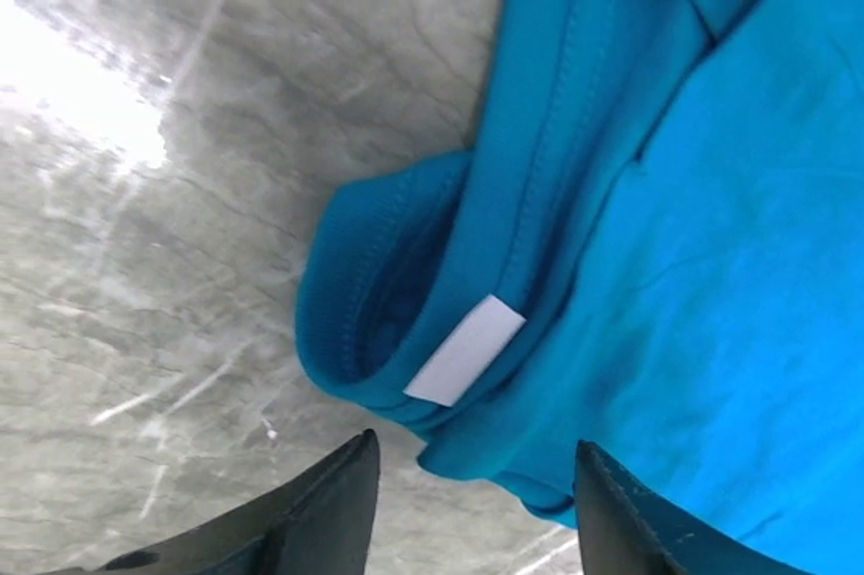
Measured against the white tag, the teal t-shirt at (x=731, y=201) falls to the right in the image.
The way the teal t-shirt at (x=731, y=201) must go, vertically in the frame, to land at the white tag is down.
